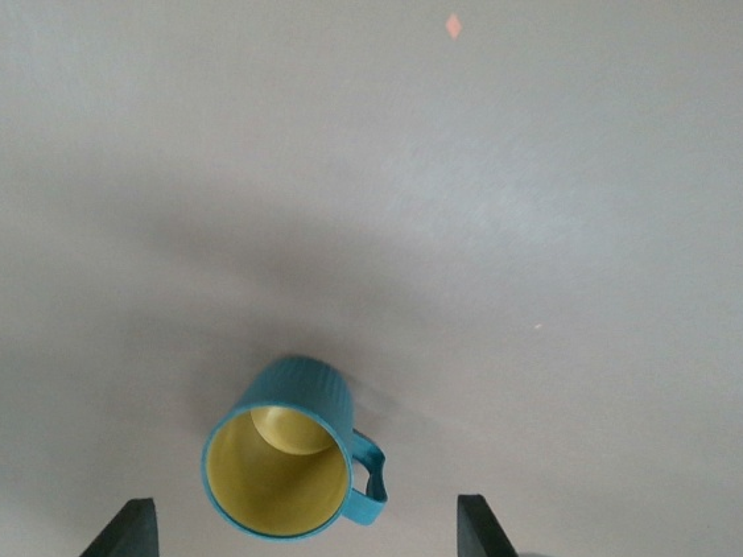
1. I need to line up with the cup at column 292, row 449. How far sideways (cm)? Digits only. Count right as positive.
-2.2
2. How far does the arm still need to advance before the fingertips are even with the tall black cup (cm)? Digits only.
tall black cup not visible
